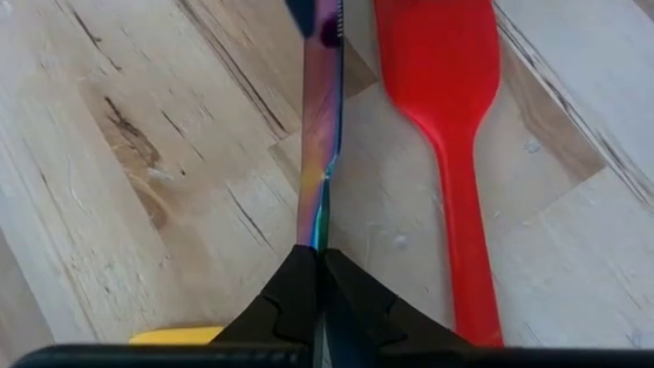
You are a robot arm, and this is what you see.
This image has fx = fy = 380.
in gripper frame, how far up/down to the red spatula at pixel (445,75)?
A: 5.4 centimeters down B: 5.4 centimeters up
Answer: B
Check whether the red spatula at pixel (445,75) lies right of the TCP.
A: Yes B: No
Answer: A
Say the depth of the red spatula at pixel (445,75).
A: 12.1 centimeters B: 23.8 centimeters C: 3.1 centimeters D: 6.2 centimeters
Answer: A
